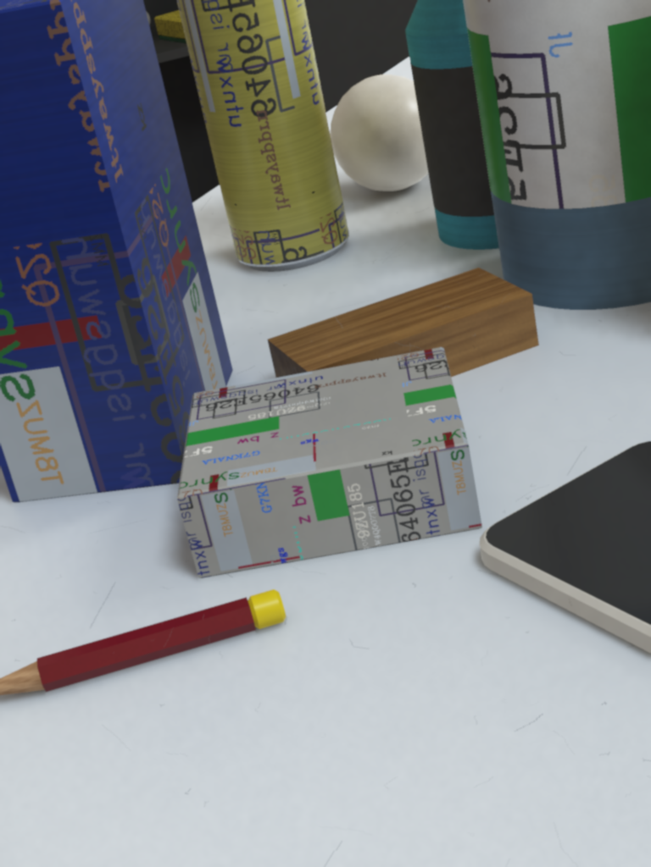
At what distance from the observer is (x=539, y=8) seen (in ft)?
1.564

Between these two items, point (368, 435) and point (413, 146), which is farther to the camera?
point (413, 146)

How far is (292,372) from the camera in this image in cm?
48.9

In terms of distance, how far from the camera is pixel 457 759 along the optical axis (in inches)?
12.28

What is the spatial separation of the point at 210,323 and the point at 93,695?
18.5 cm

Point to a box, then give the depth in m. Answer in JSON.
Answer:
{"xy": [325, 464], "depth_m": 0.390}

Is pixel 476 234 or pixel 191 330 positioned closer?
pixel 191 330

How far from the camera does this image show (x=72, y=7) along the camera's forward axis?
40.1cm

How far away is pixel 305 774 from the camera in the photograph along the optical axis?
1.042 feet

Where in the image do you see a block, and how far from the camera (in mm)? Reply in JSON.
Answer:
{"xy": [418, 322], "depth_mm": 491}

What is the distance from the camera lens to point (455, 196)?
0.599 metres

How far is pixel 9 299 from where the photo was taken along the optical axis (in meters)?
0.435

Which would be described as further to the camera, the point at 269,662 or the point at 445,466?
the point at 445,466

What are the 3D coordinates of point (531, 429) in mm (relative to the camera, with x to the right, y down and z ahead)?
(66, -1, 446)

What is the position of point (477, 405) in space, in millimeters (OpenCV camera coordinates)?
(51, -9, 469)

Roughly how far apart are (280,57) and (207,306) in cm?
13.8

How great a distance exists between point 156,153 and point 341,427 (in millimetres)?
124

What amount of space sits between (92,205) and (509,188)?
6.87 inches

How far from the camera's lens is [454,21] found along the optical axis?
1.848ft
